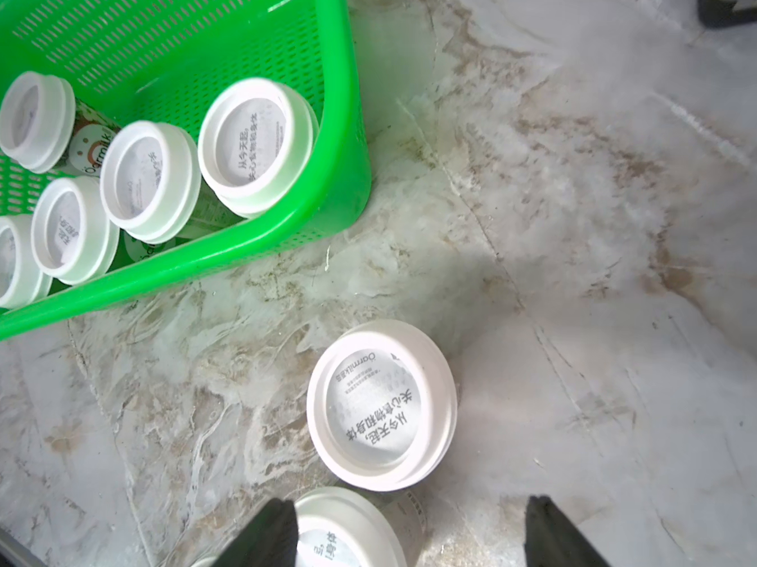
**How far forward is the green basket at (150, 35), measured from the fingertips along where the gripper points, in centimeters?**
Approx. 32.7 cm.

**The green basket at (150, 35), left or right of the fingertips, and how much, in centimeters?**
23.0 cm left, approximately.

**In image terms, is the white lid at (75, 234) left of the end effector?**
Yes

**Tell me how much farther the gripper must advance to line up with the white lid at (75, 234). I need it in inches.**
Still 7.6 in.

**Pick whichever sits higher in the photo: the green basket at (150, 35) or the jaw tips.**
In the photo, the green basket at (150, 35) appears higher than the jaw tips.

